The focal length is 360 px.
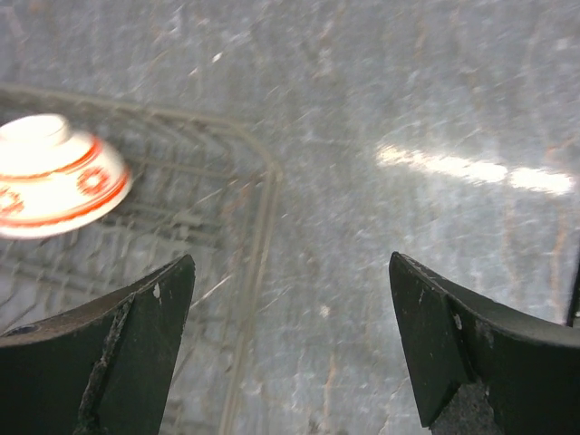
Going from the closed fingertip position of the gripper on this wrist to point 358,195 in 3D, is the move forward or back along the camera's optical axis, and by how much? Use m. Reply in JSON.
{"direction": "forward", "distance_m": 0.172}

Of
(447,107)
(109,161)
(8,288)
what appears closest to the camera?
(109,161)

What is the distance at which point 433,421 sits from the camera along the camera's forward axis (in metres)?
0.103

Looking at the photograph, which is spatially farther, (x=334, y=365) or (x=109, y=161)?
(x=334, y=365)

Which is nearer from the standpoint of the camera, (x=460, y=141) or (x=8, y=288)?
(x=460, y=141)

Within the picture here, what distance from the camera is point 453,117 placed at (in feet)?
1.026

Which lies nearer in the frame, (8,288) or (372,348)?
(372,348)

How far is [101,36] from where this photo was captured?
36.1 cm

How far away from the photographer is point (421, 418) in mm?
113

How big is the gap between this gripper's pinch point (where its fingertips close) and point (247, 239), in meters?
0.189

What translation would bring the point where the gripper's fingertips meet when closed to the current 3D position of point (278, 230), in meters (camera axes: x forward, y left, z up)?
(0.180, 0.014, 0.007)

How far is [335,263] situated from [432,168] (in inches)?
4.75

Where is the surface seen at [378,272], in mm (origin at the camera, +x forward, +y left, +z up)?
(317, -74, -48)

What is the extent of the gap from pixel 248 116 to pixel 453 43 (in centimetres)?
19.6

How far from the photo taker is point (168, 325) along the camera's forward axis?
0.391 ft

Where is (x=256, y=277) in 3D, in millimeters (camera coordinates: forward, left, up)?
(331, 36, -55)

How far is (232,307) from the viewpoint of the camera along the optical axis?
333mm

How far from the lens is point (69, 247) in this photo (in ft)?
1.171

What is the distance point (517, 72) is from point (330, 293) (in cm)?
25.5

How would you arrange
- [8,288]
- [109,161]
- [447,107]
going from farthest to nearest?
[8,288], [447,107], [109,161]

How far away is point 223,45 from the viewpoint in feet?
1.125

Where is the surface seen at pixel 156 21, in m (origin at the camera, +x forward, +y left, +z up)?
(0.353, 0.140, 0.198)

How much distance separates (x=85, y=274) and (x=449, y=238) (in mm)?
350

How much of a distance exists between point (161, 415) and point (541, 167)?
33.5 cm

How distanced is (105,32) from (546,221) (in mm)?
457

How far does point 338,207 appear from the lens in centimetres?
32.3

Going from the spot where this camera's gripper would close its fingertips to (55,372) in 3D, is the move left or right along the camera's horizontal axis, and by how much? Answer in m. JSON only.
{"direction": "left", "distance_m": 0.042}
